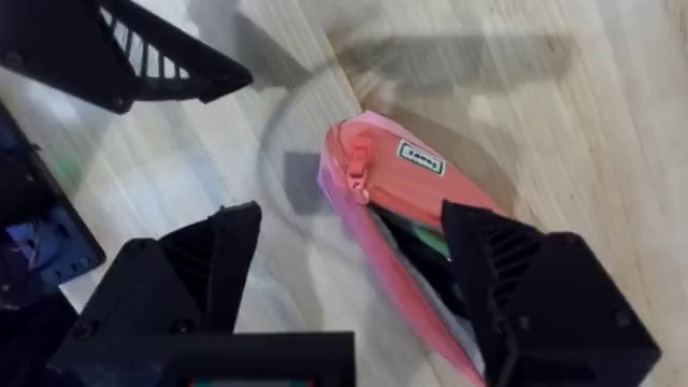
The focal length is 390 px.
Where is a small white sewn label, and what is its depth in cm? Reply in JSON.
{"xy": [410, 152], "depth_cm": 28.1}
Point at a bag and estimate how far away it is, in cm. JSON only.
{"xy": [388, 181], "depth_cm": 24.8}
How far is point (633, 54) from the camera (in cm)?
28.4
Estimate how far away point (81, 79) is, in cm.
15.7
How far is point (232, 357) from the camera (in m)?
0.096
